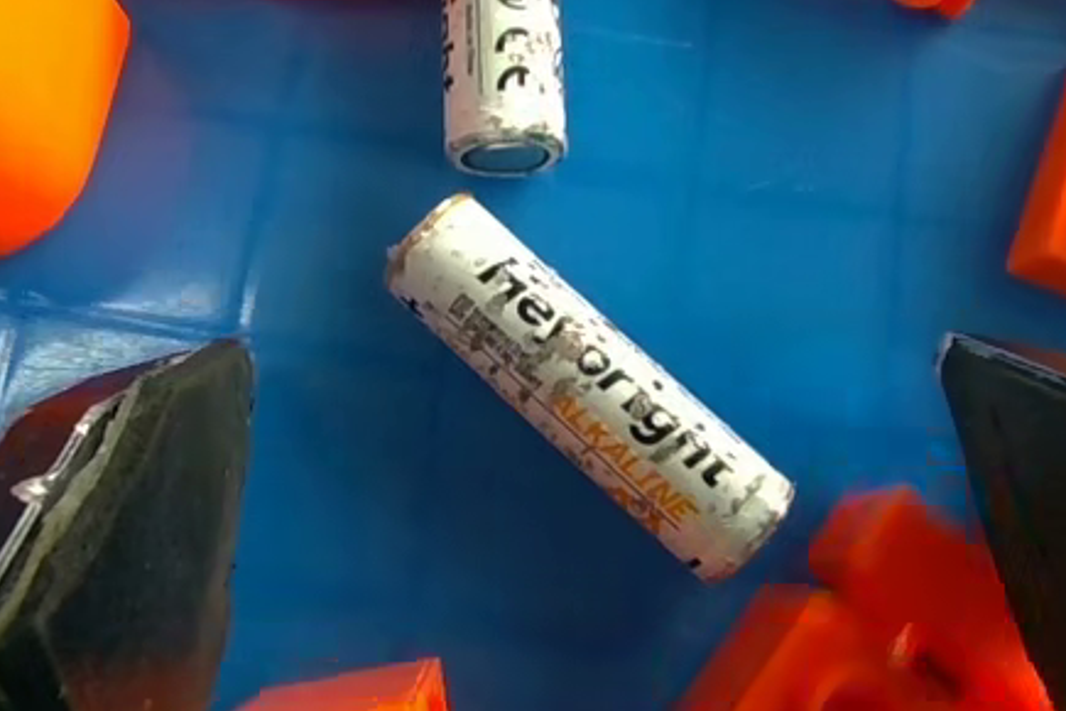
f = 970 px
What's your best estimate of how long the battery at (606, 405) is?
Looks like 1.8 inches.
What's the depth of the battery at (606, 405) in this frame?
The camera is 3.8 inches from the battery at (606, 405).
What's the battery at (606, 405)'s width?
Roughly 0.5 inches.
